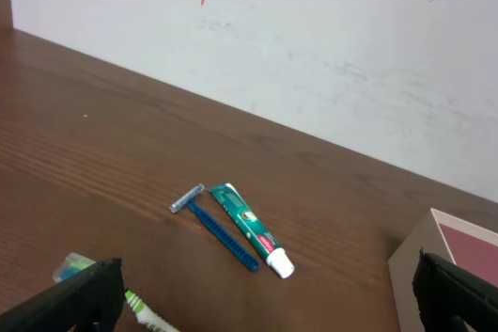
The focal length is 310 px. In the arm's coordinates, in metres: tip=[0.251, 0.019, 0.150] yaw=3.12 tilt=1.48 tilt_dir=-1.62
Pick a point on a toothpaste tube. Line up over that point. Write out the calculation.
Toothpaste tube: at (228, 198)
Spot straight below the gripper: below the picture
Gap right in the picture ≈ 0.009 m
Gap up in the picture ≈ 0.222 m
Picture right, in the arm's axes = (cos(yaw), sin(yaw)) = (cos(3.12), sin(3.12)) = (-1.000, 0.022)
Picture up, in the arm's axes = (-sin(yaw), cos(yaw)) = (-0.022, -1.000)
Move = gap right × picture right + gap up × picture up = 0.009 × (-1.000, 0.022) + 0.222 × (-0.022, -1.000) = (-0.014, -0.222) m
Target = tip + move = (0.251, 0.019) + (-0.014, -0.222) = (0.237, -0.203) m
Distance to move = √((-0.014)² + (-0.222)²) = 0.222 m
Already lined up (within 0.02 m)? 0.222 ≥ 0.02, so no
